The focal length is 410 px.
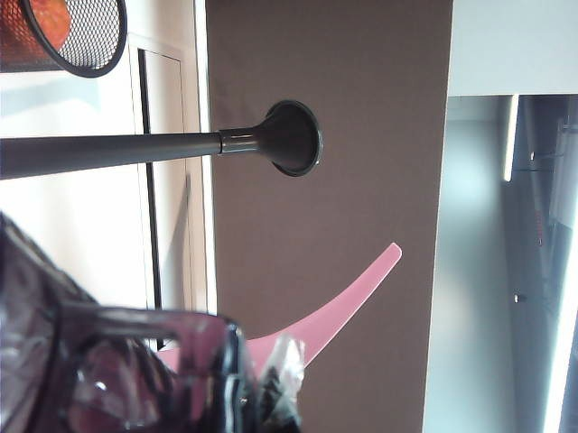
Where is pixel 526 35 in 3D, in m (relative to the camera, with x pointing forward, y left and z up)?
(1.885, -1.065, 0.823)

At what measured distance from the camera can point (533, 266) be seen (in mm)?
3327

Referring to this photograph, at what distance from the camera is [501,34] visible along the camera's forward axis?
1.918 meters

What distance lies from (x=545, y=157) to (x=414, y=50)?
329.4 centimetres

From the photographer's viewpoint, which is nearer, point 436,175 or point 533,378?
point 436,175

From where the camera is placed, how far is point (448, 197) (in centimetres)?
368.9

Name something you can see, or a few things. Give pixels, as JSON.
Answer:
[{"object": "cup", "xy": [107, 370]}]

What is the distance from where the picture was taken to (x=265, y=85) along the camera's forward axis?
1.869ft

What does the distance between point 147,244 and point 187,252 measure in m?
0.095

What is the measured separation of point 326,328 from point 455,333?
3739mm

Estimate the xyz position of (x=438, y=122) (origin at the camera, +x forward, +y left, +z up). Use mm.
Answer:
(511, -179, 115)

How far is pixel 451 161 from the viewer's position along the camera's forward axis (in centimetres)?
366.6

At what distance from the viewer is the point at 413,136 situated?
0.523m

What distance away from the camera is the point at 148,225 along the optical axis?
1.648ft

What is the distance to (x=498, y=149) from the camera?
3.530 metres

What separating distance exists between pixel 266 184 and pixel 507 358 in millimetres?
3784

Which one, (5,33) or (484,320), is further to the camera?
(484,320)

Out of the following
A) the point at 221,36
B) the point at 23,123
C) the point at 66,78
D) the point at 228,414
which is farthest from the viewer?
the point at 221,36
